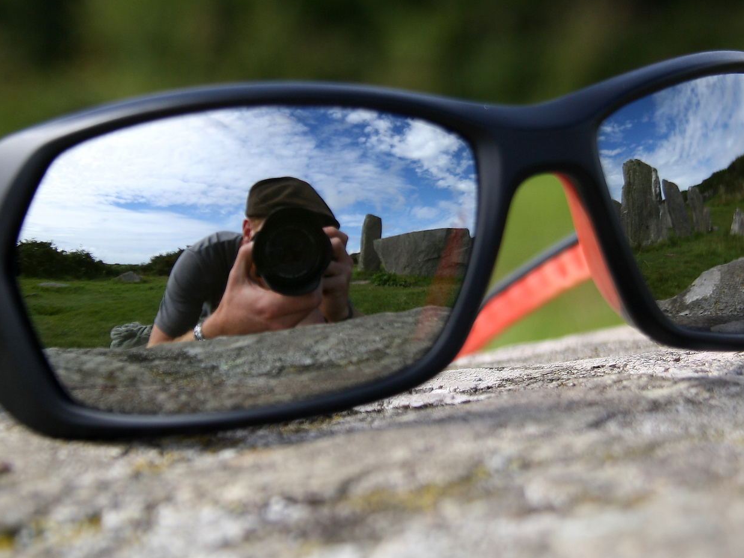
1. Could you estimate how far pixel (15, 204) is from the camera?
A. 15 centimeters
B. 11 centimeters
B. 11 centimeters
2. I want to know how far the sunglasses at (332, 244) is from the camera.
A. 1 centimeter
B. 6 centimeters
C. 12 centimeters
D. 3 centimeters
C. 12 centimeters
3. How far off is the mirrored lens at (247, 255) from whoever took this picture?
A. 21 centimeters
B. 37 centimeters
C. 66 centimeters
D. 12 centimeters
D. 12 centimeters
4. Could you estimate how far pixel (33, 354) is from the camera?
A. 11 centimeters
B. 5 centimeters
A. 11 centimeters
